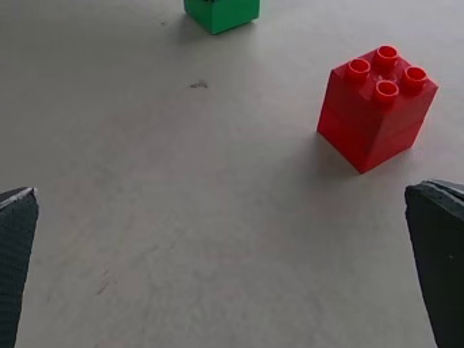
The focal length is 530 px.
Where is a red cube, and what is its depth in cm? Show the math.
Position in the image: (379, 96)
Endpoints: (334, 147), (412, 66)
Span in pixels = sqrt((412 - 334)^2 + (147 - 66)^2) = 112 px
True span ≈ 4.7 cm
Depth = focal length * true span / span in pixels = 530 * 4.7 / 112 = 22.2 cm
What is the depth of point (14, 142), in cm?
24.7
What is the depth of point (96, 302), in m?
0.194
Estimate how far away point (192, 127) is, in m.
0.249
